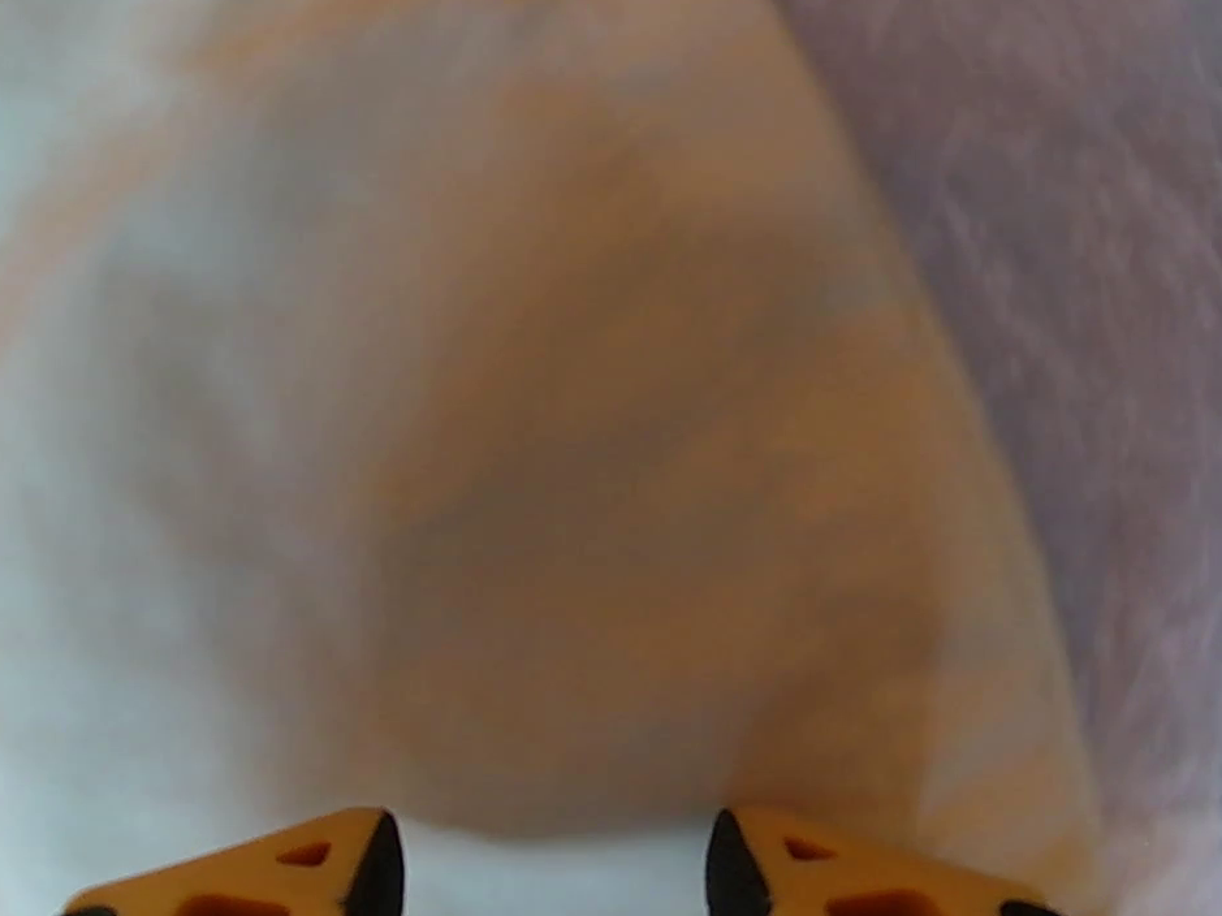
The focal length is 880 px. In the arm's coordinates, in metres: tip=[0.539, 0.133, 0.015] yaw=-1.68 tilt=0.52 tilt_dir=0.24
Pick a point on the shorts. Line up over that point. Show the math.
Shorts: at (211, 324)
Spot straight below the gripper: (559, 794)
Offset right in the picture ≈ -0.043 m
Offset up in the picture ≈ 0.057 m
Picture right, in the arm's axes = (cos(yaw), sin(yaw)) = (cos(-1.68), sin(-1.68)) = (-0.109, -0.994)
Picture up, in the arm's axes = (-sin(yaw), cos(yaw)) = (0.994, -0.109)
Move = offset right * picture right + offset up * picture up = -0.043 * (-0.109, -0.994) + 0.057 * (0.994, -0.109) = (0.061, 0.037) m
Target = tip + move = (0.539, 0.133) + (0.061, 0.037) = (0.600, 0.170) m
Length of the move = sqrt(0.061^2 + 0.037^2) = 0.071 m
Lined up to begin with (within 0.02 m)? 0.071 >= 0.02, so no
